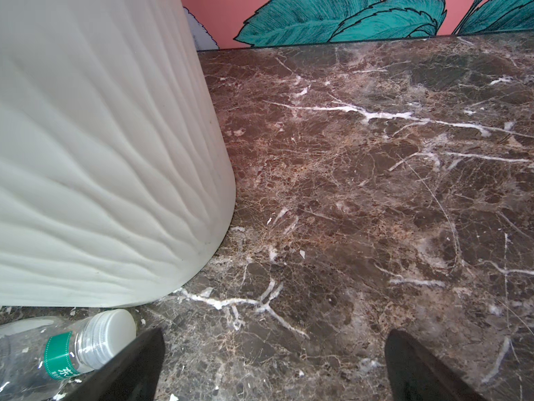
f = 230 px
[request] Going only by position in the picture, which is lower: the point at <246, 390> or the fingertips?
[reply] the point at <246, 390>
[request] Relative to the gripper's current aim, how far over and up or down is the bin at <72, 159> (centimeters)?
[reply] left: 7.4 centimetres / up: 6.5 centimetres
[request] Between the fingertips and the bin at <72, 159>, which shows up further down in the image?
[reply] the fingertips
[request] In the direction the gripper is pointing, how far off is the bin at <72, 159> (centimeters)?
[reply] ~2.5 centimetres
